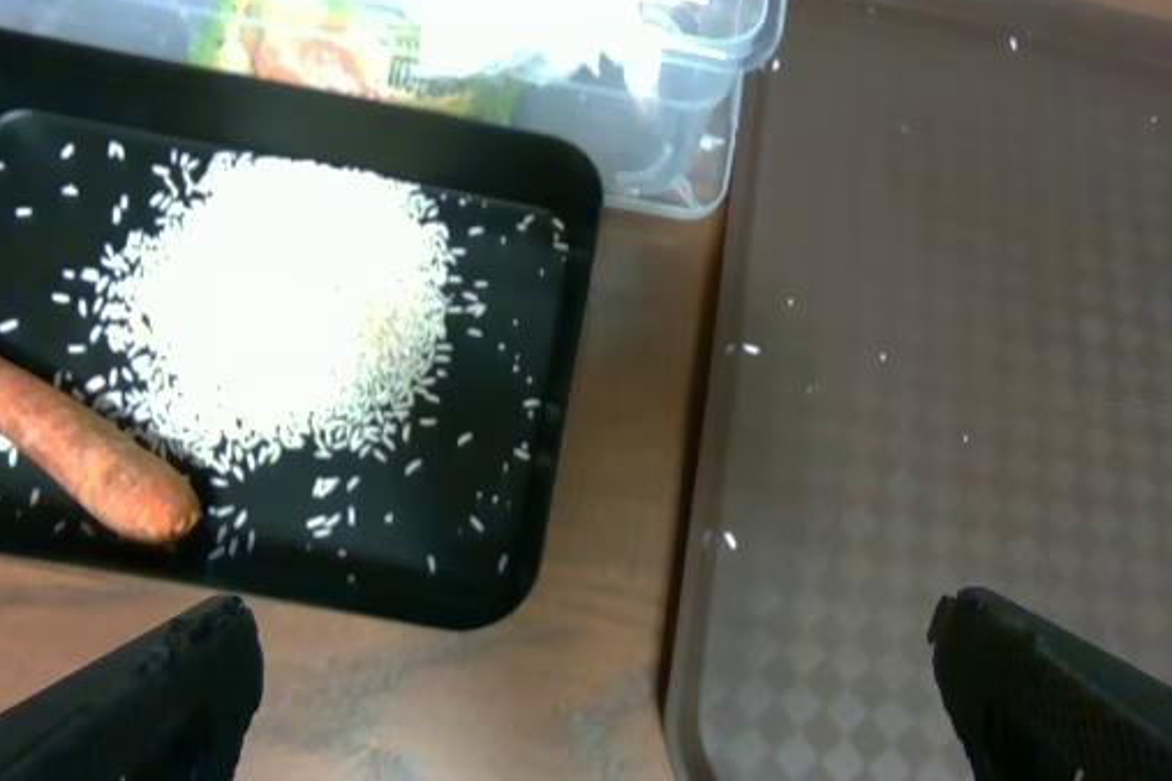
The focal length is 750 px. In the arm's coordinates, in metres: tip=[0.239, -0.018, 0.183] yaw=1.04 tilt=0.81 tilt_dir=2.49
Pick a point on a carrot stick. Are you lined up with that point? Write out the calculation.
Carrot stick: pixel (56, 440)
Spot straight below the gripper: (522, 632)
Gap right in the image ≈ -0.163 m
Gap up in the image ≈ 0.060 m
Image right, in the arm's axes = (cos(yaw), sin(yaw)) = (cos(1.04), sin(1.04)) = (0.506, 0.862)
Image up, in the arm's axes = (-sin(yaw), cos(yaw)) = (-0.862, 0.506)
Move = gap right × image right + gap up × image up = -0.163 × (0.506, 0.862) + 0.060 × (-0.862, 0.506) = (-0.134, -0.110) m
Goal = tip + move = (0.239, -0.018) + (-0.134, -0.110) = (0.105, -0.128) m
Distance to move = √((-0.134)² + (-0.110)²) = 0.173 m
Lined up (within 0.02 m)? 0.173 ≥ 0.02, so no
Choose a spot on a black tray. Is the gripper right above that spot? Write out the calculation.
Black tray: pixel (507, 225)
Spot straight below the gripper: (522, 632)
Gap right in the image ≈ -0.012 m
Gap up in the image ≈ 0.165 m
Image right, in the arm's axes = (cos(yaw), sin(yaw)) = (cos(1.04), sin(1.04)) = (0.506, 0.862)
Image up, in the arm's axes = (-sin(yaw), cos(yaw)) = (-0.862, 0.506)
Move = gap right × image right + gap up × image up = -0.012 × (0.506, 0.862) + 0.165 × (-0.862, 0.506) = (-0.148, 0.073) m
Goal = tip + move = (0.239, -0.018) + (-0.148, 0.073) = (0.091, 0.055) m
Distance to move = √((-0.148)² + 0.073²) = 0.165 m
Lined up (within 0.02 m)? 0.165 ≥ 0.02, so no
